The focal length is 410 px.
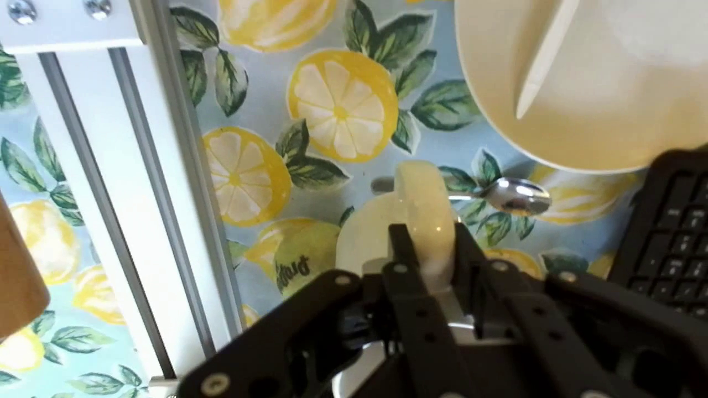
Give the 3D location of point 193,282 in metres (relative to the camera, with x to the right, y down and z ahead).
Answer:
(-0.124, 0.061, 0.308)

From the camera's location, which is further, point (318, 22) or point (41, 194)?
point (41, 194)

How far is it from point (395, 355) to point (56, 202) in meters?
0.33

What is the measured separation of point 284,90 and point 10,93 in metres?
0.19

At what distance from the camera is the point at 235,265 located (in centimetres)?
34.1

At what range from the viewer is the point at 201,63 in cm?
26.9

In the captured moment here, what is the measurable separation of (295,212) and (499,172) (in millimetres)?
157

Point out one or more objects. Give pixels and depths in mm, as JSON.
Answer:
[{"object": "metal rail", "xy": [146, 194], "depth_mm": 270}]

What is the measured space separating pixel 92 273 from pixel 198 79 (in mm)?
198

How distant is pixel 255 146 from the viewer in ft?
0.96

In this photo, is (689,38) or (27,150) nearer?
(689,38)

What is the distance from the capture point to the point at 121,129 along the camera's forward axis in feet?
0.81

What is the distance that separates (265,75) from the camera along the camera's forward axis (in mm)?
271

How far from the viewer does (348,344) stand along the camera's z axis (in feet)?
0.40

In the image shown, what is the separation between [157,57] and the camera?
0.23 m

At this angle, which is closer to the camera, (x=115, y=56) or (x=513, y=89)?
(x=115, y=56)

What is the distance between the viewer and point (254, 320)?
370 millimetres

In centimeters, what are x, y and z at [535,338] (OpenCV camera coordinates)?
(3.9, 3.0, 8.8)
